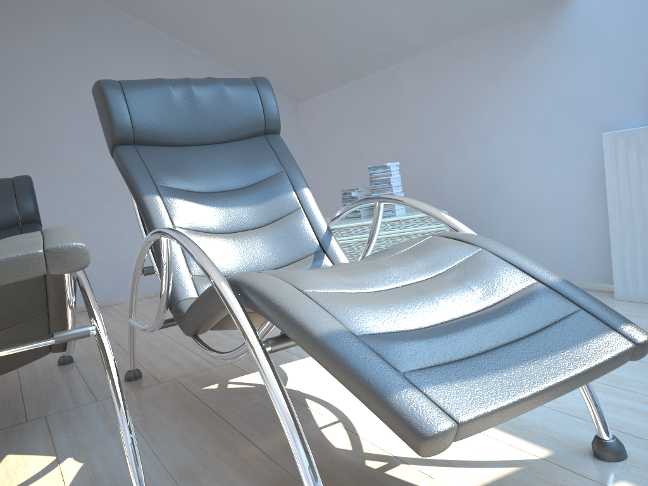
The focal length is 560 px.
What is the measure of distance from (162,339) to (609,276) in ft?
7.80

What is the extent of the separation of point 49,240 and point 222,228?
3.52 ft

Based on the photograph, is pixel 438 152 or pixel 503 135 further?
pixel 438 152

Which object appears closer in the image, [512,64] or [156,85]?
[156,85]

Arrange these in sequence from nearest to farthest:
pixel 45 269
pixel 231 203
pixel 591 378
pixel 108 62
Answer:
pixel 45 269 → pixel 591 378 → pixel 231 203 → pixel 108 62

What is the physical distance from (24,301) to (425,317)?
113cm

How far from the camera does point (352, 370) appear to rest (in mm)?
954

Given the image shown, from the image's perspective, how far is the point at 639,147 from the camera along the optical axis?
249 cm

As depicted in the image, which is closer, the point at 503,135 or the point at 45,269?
the point at 45,269

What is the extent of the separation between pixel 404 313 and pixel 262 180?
1259mm

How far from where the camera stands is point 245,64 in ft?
15.6

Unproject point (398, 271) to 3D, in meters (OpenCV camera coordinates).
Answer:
(0.18, 0.07, 1.36)

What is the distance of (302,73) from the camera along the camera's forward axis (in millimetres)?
4582

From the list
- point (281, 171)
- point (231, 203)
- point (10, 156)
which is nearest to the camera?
point (231, 203)

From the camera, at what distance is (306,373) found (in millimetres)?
2233

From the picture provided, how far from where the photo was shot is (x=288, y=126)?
204 inches

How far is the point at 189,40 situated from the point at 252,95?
2525mm

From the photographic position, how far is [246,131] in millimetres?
2402

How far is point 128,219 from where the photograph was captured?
448 centimetres

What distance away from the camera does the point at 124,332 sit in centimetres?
340

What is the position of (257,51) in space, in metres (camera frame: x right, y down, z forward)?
(-0.53, -1.51, 4.43)

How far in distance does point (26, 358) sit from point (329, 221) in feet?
3.86

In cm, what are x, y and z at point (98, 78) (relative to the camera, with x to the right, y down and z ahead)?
(-175, -128, 435)
